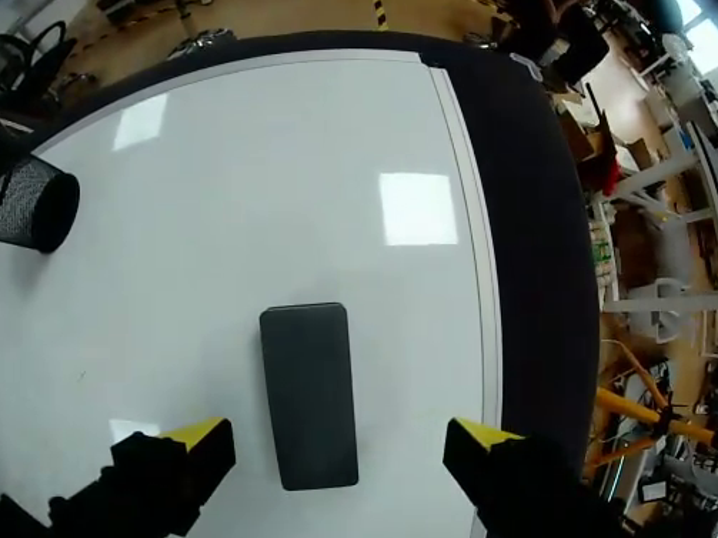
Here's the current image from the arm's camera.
how wide would u say the eraser is
(Unit: millimeters) A rough figure will do.
46 millimeters
Camera distance of the eraser (millimeters)? A rough figure will do.
158 millimeters
